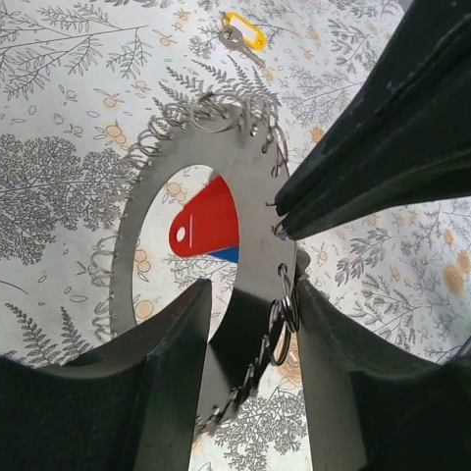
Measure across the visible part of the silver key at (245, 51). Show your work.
Real size ≈ 5.2 cm
Endpoints: (223, 29), (262, 68)
Size in pixels = √((262 - 223)² + (68 - 29)²) = 55 px
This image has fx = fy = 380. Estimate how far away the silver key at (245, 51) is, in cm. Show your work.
Depth = focal length · real size / size in pixels = 380 · 5.2 / 55 = 35.9 cm
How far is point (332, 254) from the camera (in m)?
0.363
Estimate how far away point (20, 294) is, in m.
0.218
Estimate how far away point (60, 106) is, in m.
0.263
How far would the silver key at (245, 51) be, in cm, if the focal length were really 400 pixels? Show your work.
Depth = focal length · real size / size in pixels = 400 · 5.2 / 55 = 37.8 cm
